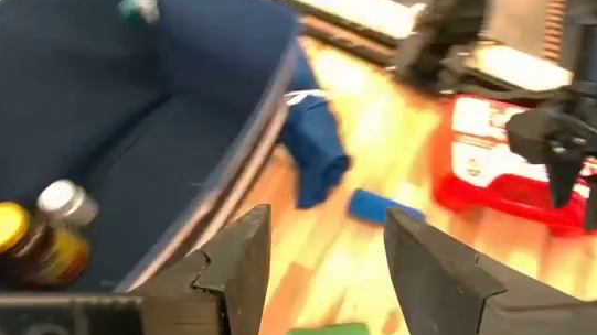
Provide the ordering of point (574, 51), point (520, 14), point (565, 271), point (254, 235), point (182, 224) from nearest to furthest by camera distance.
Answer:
point (254, 235) < point (182, 224) < point (574, 51) < point (565, 271) < point (520, 14)

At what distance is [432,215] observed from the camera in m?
0.542

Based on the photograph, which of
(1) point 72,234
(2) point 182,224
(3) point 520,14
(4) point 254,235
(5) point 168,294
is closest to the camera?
(5) point 168,294

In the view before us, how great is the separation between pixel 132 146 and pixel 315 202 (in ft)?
0.973

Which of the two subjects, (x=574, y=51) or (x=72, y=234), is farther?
(x=72, y=234)

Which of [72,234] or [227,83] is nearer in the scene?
[72,234]

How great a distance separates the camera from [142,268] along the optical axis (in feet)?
0.820

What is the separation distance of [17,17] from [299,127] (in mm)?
348

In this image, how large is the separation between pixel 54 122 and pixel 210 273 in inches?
18.64

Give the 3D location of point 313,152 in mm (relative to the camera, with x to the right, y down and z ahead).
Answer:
(22, -21, 514)

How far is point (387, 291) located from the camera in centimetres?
48.6

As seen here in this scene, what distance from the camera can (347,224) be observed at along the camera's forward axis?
53.0cm

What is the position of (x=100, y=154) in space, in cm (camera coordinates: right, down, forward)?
(-28.5, -1.8, 51.4)

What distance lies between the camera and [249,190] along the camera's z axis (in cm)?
53.5

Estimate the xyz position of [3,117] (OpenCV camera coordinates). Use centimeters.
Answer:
(-32.2, -5.5, 38.7)

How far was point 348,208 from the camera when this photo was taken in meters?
0.532

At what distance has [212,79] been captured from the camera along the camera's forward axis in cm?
52.5

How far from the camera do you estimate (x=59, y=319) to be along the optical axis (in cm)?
3.4

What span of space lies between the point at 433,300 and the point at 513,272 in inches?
0.68

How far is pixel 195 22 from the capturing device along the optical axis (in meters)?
0.452

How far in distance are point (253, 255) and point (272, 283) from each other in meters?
0.426

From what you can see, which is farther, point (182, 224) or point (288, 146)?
point (288, 146)

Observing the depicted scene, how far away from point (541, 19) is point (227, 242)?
8.707ft
